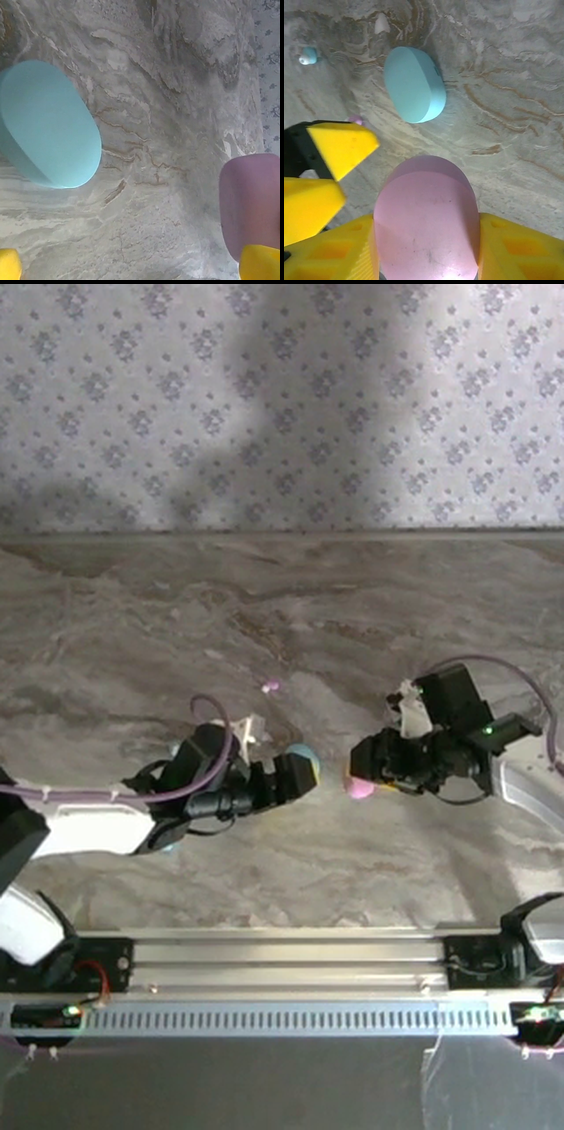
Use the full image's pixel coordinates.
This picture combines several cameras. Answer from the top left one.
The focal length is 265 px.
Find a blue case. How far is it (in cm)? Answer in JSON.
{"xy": [41, 124], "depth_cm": 10.6}
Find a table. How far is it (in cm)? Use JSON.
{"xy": [175, 81], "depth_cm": 25.1}
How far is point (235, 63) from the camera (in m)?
0.407
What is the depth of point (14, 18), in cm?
12.6
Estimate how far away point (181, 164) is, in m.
0.253
